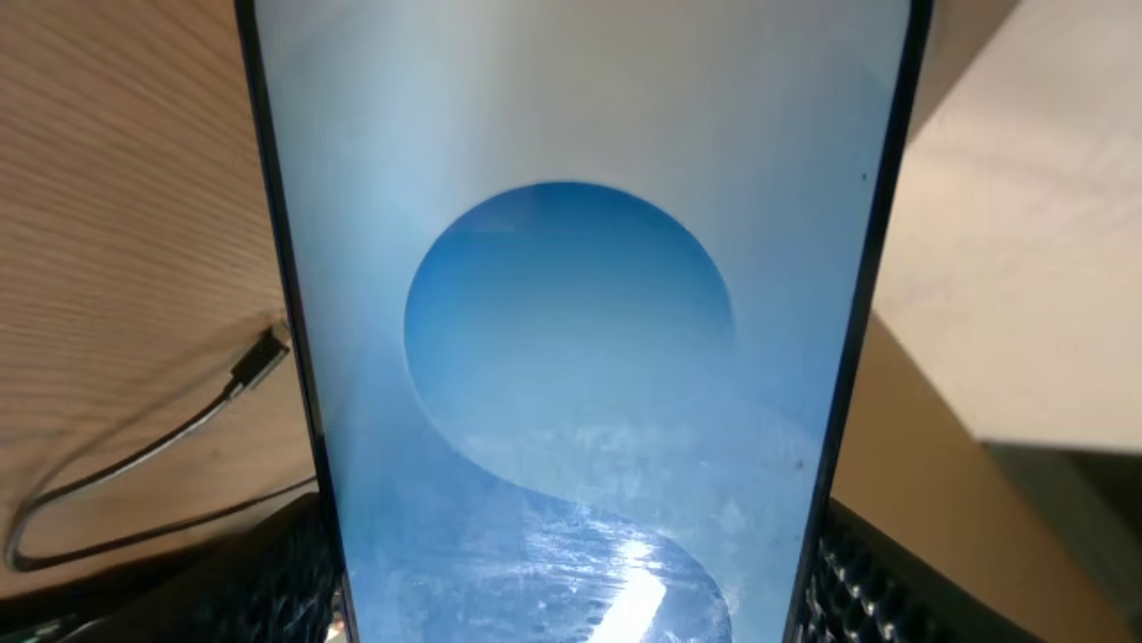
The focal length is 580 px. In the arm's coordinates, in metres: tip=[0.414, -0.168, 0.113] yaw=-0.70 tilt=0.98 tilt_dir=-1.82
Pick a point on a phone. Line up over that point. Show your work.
Phone: pixel (580, 179)
Where the gripper would land: (569, 527)
Gap right in the picture ≈ 0.023 m
Gap up in the picture ≈ 0.039 m
Picture right, in the arm's axes = (cos(yaw), sin(yaw)) = (cos(-0.70), sin(-0.70)) = (0.765, -0.644)
Picture up, in the arm's axes = (-sin(yaw), cos(yaw)) = (0.644, 0.765)
Move = gap right × picture right + gap up × picture up = 0.023 × (0.765, -0.644) + 0.039 × (0.644, 0.765) = (0.043, 0.015) m
Target = tip + move = (0.414, -0.168) + (0.043, 0.015) = (0.457, -0.153) m
Distance to move = √(0.043² + 0.015²) = 0.046 m
Lined up before moving (within 0.02 m)? 0.046 ≥ 0.02, so no
